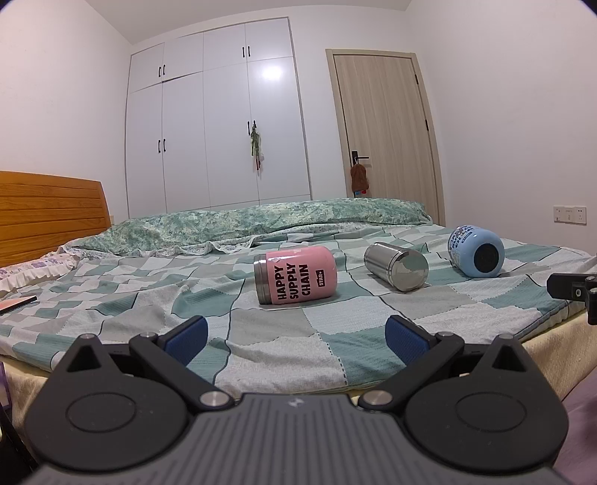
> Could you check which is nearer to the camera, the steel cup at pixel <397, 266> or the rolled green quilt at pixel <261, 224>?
steel cup
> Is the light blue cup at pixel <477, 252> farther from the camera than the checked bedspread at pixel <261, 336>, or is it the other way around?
light blue cup
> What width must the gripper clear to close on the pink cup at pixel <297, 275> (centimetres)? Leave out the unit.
7.8
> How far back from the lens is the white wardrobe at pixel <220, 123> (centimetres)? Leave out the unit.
221.6
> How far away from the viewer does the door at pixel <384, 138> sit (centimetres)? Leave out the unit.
225.4
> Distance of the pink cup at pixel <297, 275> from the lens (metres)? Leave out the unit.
0.386
